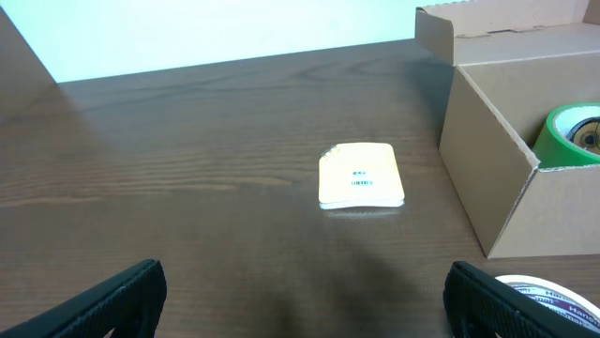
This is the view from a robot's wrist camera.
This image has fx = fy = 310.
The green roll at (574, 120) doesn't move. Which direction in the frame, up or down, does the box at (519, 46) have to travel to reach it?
down

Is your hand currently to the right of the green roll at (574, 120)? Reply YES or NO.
NO

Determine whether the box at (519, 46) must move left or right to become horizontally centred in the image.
left

